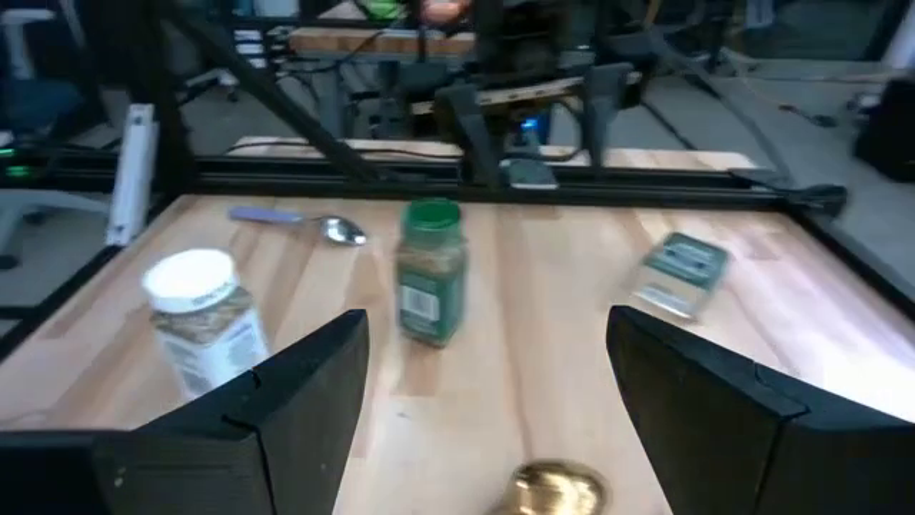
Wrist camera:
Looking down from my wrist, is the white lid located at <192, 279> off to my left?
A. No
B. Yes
B.
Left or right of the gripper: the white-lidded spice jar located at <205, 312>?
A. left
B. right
A.
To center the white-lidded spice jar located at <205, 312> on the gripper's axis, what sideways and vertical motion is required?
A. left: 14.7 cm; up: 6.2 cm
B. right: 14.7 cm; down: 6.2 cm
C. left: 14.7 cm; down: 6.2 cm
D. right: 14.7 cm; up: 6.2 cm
C.
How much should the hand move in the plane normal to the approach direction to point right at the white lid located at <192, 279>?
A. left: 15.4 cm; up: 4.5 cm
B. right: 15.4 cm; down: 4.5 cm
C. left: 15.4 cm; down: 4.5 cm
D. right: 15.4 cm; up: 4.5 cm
C.
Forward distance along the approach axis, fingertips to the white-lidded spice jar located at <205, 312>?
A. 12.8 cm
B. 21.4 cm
A.
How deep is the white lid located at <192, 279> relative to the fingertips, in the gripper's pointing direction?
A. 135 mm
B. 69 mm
A.
